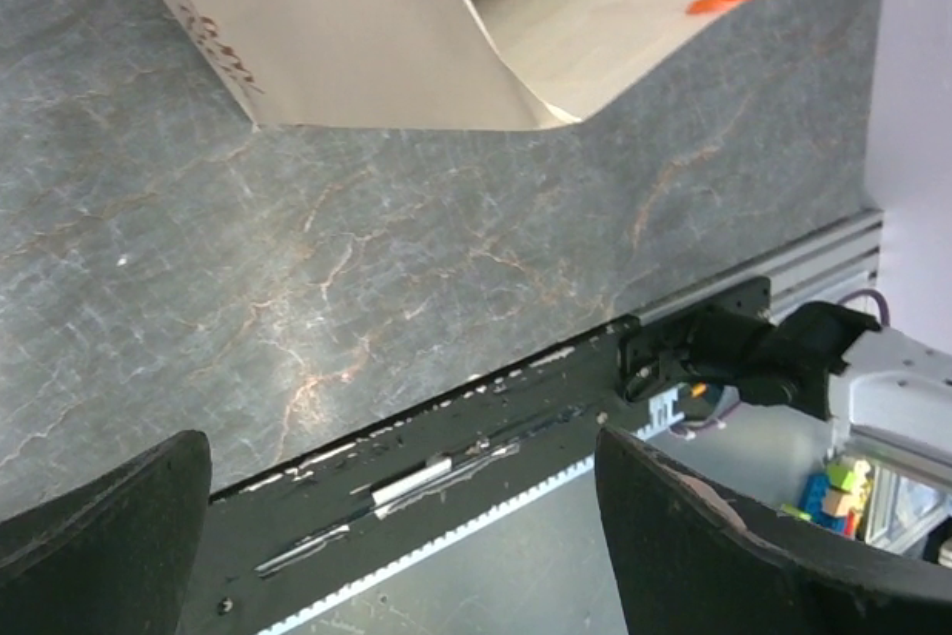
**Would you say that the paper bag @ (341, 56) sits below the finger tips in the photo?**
no

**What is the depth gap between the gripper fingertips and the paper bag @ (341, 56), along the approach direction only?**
144 mm

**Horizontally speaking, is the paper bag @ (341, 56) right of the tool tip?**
no

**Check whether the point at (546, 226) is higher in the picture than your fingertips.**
yes

